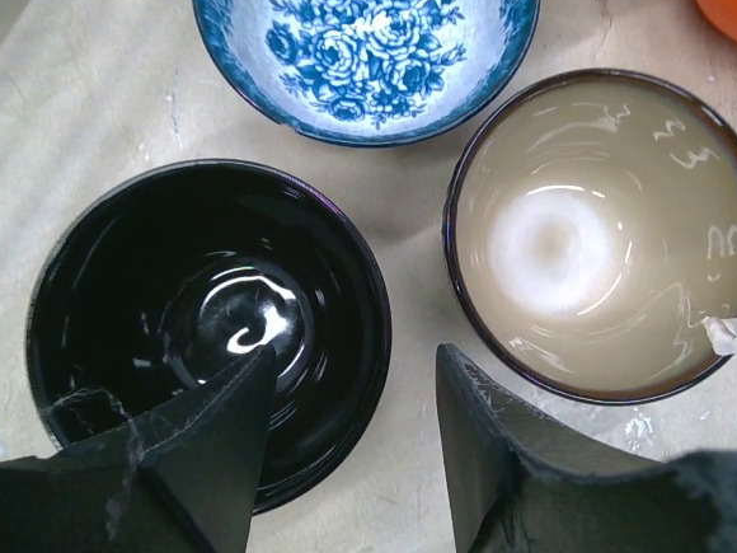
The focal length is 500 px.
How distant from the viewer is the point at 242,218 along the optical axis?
0.179 m

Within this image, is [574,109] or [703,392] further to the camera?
[703,392]

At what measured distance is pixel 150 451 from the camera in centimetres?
7.2

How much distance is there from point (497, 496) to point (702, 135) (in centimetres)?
15.6

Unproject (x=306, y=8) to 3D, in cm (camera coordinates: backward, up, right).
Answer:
(-20.7, 11.3, -2.6)

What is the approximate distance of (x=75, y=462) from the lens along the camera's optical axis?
0.212ft

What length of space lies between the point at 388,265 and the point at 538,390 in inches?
3.39

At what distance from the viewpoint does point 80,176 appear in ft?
0.708

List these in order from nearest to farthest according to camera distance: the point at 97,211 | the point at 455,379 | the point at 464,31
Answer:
the point at 455,379 → the point at 97,211 → the point at 464,31

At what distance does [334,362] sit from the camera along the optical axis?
0.187 metres

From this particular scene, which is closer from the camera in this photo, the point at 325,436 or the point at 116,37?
the point at 325,436

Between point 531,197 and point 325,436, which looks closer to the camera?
point 325,436

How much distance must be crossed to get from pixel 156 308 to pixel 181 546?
0.127 metres

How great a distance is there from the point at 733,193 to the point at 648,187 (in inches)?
1.21

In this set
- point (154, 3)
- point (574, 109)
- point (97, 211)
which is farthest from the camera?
point (154, 3)

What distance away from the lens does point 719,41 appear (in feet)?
0.742

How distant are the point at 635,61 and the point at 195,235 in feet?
0.694

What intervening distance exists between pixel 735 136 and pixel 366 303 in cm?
13.7

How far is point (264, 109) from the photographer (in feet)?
0.528

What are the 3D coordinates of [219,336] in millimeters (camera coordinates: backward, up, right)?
(-200, -24, -60)

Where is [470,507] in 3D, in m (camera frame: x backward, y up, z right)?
(-0.097, -0.046, 0.020)

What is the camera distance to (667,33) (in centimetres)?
22.6

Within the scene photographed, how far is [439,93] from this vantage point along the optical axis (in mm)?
202
